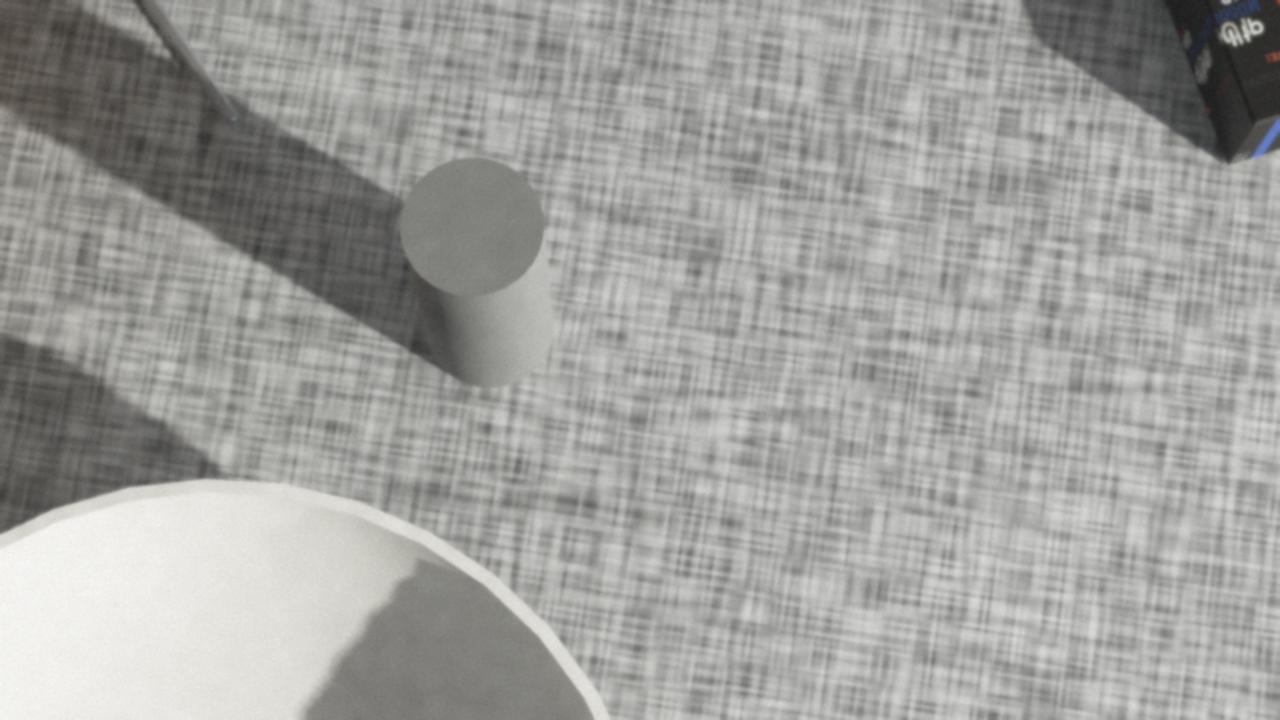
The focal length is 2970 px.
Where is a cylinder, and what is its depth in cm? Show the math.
Position in the image: (480, 270)
Opposite edges: (414, 287), (547, 257)
Size in pixels = √((547 − 414)² + (287 − 257)²) = 136 px
Real size ≈ 3.0 cm
Distance from the camera = focal length × real size ÷ size in pixels = 2970 × 3.0 ÷ 136 = 65.5 cm
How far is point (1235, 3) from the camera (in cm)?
69.9
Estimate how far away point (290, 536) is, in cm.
66.4
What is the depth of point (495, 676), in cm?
66.5
